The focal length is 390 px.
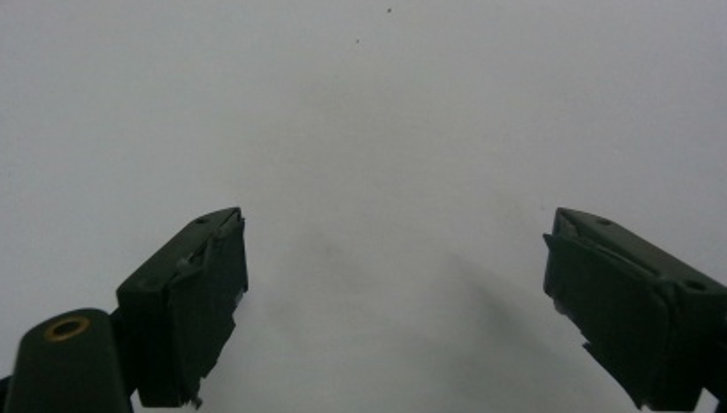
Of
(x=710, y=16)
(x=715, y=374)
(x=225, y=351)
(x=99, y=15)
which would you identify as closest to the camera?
(x=715, y=374)

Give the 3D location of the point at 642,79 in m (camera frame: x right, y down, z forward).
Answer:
(0.122, -0.056, 0.169)

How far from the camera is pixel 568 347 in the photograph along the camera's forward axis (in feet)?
0.39

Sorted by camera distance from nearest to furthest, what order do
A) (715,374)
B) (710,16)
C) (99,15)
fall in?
1. (715,374)
2. (99,15)
3. (710,16)

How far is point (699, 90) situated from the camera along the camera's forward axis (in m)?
0.17

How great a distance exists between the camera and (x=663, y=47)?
179 millimetres

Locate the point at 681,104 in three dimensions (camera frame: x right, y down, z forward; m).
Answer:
(0.136, -0.044, 0.165)

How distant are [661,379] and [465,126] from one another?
105mm

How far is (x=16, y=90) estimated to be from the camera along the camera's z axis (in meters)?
0.14

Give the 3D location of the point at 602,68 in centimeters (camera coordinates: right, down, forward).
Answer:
(10.5, -6.1, 17.0)

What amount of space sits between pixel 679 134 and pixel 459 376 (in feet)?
0.45

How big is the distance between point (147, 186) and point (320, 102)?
2.66 inches

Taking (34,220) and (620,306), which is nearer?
(620,306)

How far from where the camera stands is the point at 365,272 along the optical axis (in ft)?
0.40

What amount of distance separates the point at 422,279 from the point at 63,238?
112 millimetres

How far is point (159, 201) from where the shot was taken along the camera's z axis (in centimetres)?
12.6

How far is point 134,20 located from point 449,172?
0.14 metres

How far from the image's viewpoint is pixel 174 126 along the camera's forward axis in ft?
0.46

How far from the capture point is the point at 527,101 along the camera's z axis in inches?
6.22

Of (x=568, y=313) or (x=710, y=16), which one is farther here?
(x=710, y=16)

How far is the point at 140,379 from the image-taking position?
0.212 ft

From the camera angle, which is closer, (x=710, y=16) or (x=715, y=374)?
(x=715, y=374)

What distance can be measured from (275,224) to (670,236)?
140 mm
